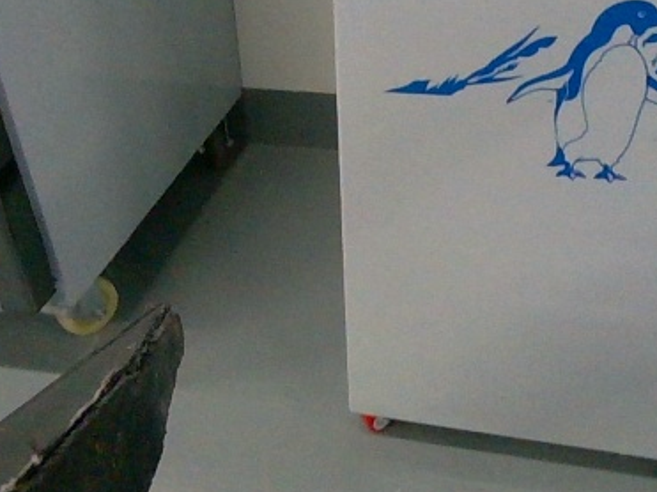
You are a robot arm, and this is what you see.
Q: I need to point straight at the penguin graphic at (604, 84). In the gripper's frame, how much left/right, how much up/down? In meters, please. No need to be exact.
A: You'd move 0.12 m to the right and 0.09 m down.
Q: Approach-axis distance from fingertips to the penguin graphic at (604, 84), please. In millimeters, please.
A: 322 mm ahead.
